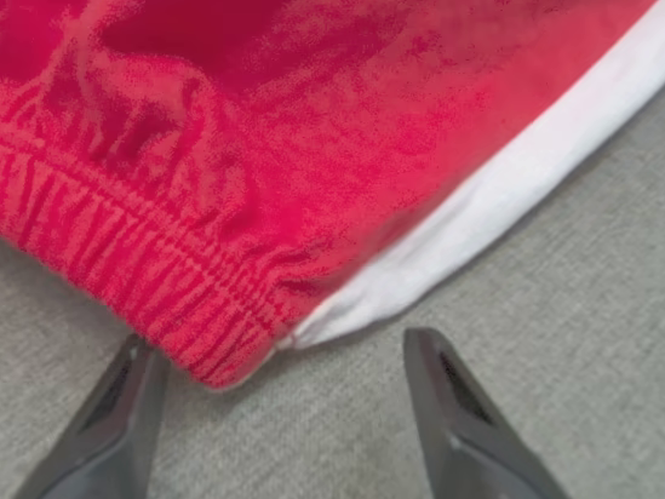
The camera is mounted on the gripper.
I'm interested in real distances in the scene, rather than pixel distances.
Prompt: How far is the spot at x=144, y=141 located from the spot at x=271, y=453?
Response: ~0.061 m

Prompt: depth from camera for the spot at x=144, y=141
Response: ~0.108 m

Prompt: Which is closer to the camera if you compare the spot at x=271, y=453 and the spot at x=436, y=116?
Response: the spot at x=271, y=453

